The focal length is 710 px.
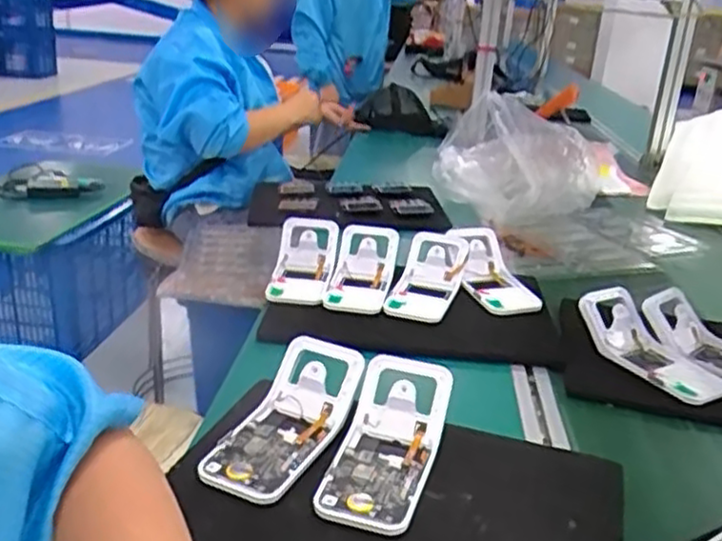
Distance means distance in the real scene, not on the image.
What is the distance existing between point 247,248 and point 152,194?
14.30 inches

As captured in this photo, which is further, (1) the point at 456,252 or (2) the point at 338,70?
(2) the point at 338,70

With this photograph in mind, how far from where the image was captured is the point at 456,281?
91.3cm

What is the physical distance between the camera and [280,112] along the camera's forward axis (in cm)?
153.1

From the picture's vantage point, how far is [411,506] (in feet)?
1.767

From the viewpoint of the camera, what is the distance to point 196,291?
119.2cm

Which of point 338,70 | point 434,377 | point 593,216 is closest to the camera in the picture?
point 434,377

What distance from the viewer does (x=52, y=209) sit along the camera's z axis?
7.335 feet

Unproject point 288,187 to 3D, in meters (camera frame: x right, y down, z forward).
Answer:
(-0.133, -0.152, 1.303)

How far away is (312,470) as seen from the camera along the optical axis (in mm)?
572

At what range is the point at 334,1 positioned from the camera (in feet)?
7.763

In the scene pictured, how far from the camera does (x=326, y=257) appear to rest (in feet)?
3.147

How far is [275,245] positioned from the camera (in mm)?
1362

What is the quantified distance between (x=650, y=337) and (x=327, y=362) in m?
0.405

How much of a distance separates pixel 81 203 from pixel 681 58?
1.823m

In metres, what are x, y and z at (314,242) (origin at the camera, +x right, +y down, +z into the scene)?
(-0.062, -0.038, 0.960)

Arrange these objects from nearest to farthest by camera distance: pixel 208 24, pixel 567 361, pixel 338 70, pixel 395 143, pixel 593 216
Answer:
pixel 567 361
pixel 593 216
pixel 208 24
pixel 395 143
pixel 338 70

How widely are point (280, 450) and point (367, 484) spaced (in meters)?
0.081

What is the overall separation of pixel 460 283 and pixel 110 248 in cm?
158.3

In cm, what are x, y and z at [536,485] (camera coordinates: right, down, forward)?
(14.1, 17.2, 57.3)

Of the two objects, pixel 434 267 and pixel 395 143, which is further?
pixel 395 143

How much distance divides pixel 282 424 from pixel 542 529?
0.752 feet
